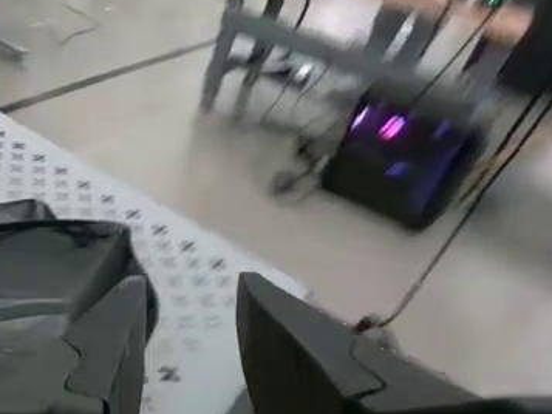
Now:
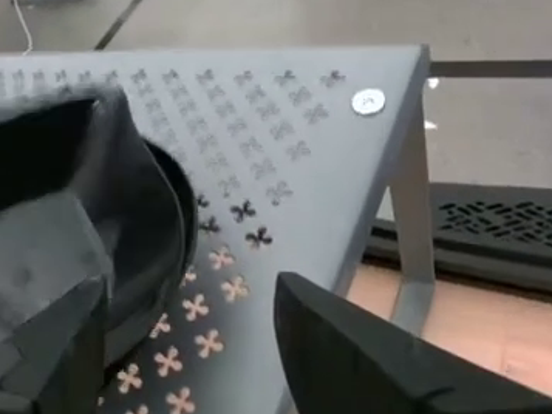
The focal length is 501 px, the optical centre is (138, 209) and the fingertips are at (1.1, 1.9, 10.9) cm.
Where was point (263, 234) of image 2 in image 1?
[175, 372]
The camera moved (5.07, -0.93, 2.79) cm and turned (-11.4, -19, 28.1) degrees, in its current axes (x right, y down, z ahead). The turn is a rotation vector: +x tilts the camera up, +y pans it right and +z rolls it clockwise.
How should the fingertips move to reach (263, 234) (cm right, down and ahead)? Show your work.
Match in image 1: (175, 372)
Lens distortion: small
Corrected for the turn = (175, 372) rotated by (11.4, 19, -28.1) degrees = (397, 201)
Shift in x = 397 - 263 = 134 px
Pixels from centre = 397 - 138 = 259 px
Depth = (focal length * move right - pixels from centre * move ahead) / shift = (501 * 5.07 - 259 * 2.79) / 134 = (2540.07 - 722.61) / 134 = 1817.46 / 134 = 13.6 cm
Right of the camera = (x - centre x) * depth / focal length = (263 - 138) * 13.6 / 501 = 3.4 cm
Down from the camera = (y - centre y) * depth / focal length = (234 - 209) * 13.6 / 501 = 0.7 cm
Offset = (right, down, depth) - fingertips = (3.4, 0.7, 13.6) - (1.1, 1.9, 10.9) = (2.3, -1.2, 2.7) cm
Between the fingers? no
